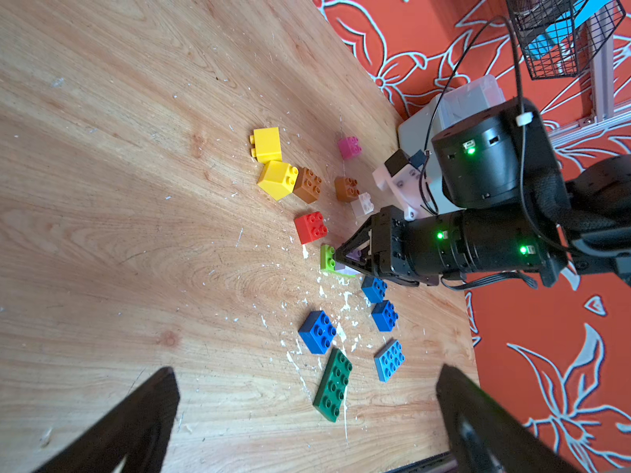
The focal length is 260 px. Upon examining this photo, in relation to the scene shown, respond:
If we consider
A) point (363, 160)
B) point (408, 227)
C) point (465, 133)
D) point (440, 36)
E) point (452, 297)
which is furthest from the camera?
point (452, 297)

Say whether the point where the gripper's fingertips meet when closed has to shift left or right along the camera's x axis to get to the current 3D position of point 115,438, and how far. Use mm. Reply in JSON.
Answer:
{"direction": "left", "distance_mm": 48}

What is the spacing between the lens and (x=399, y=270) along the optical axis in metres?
0.28

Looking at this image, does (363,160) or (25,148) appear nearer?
(25,148)

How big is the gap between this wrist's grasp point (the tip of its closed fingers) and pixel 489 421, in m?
0.06

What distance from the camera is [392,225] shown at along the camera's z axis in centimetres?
29.1

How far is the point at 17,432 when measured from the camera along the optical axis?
0.462 feet

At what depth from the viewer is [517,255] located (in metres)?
0.23

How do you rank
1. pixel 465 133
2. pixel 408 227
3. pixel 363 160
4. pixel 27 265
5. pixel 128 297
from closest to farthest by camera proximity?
pixel 27 265
pixel 128 297
pixel 465 133
pixel 408 227
pixel 363 160

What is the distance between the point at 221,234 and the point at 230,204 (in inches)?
1.30

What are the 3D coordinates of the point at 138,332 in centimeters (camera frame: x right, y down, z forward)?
(-13.0, 6.5, 19.0)

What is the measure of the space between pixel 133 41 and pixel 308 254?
27.0 centimetres

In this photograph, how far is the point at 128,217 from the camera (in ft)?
0.66

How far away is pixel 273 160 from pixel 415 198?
0.572ft

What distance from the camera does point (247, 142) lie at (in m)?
0.30

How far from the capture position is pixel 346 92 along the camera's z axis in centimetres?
52.1

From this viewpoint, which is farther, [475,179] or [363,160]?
[363,160]

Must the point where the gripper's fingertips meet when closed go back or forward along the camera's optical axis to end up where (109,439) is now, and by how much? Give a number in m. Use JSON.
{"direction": "back", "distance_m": 0.030}

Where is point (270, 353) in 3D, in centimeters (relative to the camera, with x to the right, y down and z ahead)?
(-4.5, 11.0, 26.7)

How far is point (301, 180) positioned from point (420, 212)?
15.0cm

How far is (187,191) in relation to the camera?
24.0cm

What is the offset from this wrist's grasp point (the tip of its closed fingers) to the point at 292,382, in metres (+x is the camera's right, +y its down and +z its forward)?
(-0.021, 0.094, 0.182)

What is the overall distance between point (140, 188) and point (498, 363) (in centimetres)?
86.1

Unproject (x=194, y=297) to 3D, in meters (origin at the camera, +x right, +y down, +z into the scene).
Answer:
(-0.104, 0.048, 0.225)

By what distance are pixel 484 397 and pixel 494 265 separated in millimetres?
197

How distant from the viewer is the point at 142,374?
0.19m
